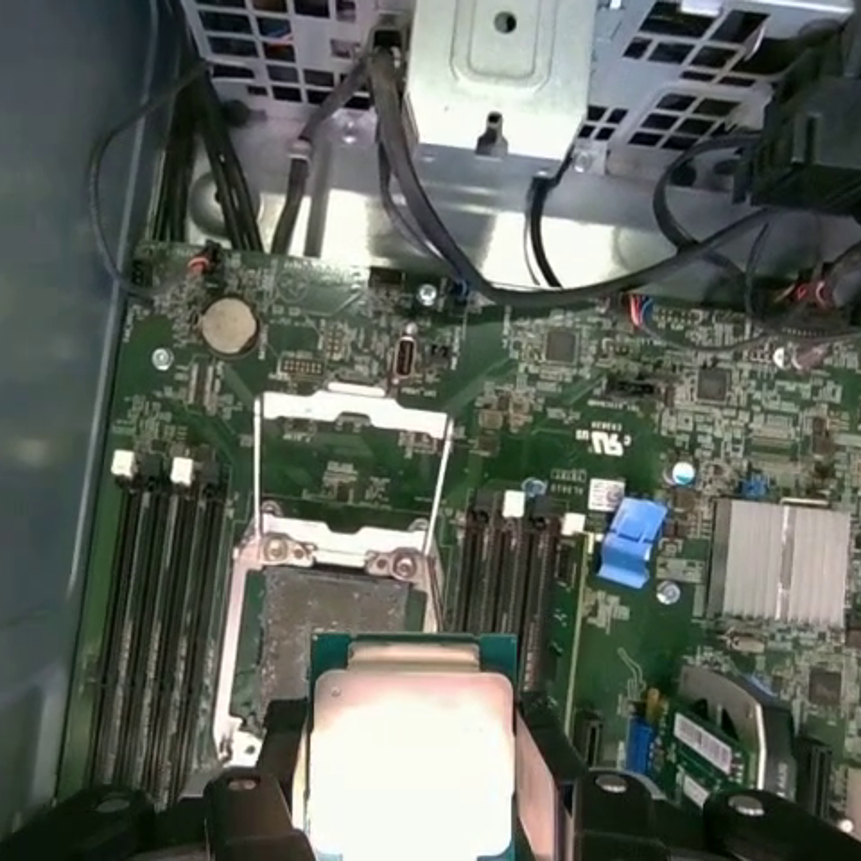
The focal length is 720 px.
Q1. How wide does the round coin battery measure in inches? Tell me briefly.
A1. About 0.8 inches, judging by the image.

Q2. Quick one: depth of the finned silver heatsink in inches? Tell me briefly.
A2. About 9.8 inches from the camera.

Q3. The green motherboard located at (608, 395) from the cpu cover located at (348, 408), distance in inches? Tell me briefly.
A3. 3.8 inches or so.

